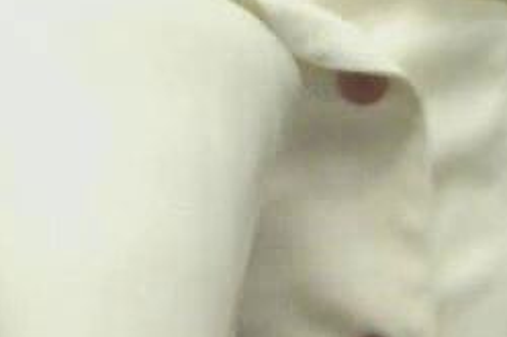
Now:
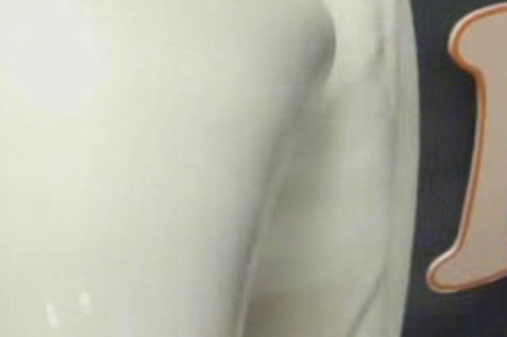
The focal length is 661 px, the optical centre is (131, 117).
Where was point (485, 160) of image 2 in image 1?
out of view
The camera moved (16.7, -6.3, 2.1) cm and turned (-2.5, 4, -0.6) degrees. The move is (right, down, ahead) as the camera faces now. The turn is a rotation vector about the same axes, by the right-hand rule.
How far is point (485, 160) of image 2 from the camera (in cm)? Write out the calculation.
Match in image 1: out of view, so can't triangulate
Depth ≈ 54.6 cm
